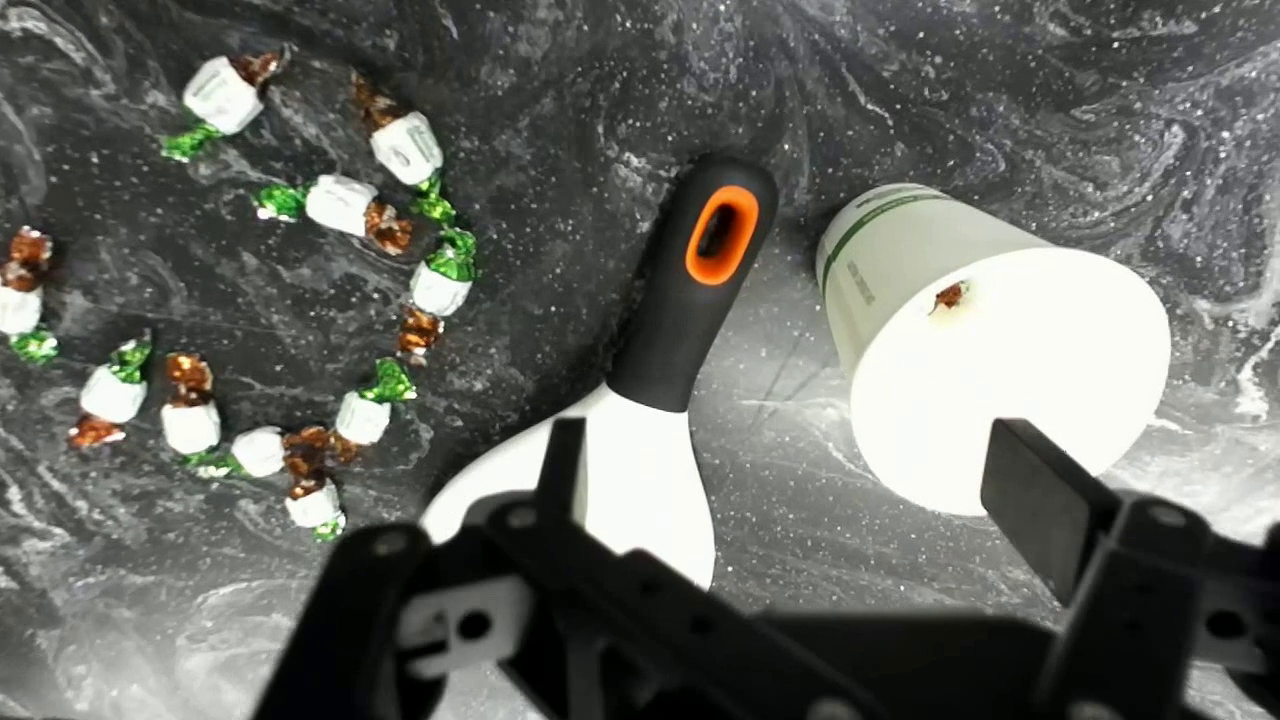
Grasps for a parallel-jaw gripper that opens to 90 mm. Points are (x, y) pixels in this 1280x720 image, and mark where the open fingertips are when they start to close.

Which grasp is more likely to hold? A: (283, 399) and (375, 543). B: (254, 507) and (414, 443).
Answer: B

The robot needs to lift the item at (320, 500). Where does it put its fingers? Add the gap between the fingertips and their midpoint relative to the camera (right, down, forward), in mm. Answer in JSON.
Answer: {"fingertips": [[281, 398], [407, 444]], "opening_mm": 57, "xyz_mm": [-134, 27, 329]}

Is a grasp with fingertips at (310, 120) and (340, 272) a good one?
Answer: Yes

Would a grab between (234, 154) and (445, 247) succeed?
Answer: No

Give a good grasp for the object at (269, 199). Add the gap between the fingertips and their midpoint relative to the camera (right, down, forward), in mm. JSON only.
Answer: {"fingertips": [[333, 245], [352, 145]], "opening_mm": 42, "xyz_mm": [-115, -62, 279]}

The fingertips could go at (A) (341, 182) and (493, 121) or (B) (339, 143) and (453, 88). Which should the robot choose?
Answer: B

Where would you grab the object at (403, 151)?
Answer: [[348, 143], [453, 101]]

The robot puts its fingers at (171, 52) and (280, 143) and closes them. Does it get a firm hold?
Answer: Yes

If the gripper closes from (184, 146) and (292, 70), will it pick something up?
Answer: No

